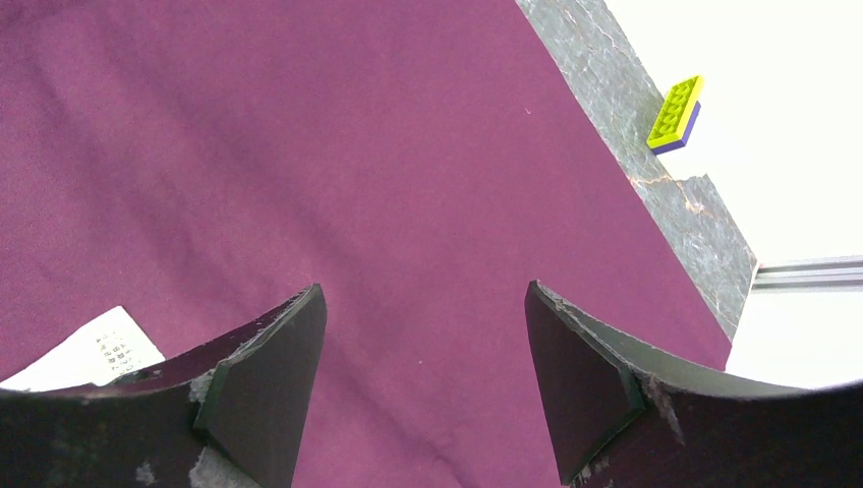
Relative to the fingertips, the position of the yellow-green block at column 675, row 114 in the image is higher.
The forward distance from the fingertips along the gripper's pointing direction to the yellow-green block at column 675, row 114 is 11.8 inches.
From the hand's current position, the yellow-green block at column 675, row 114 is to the right.
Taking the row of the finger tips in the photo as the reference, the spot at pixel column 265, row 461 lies below it.
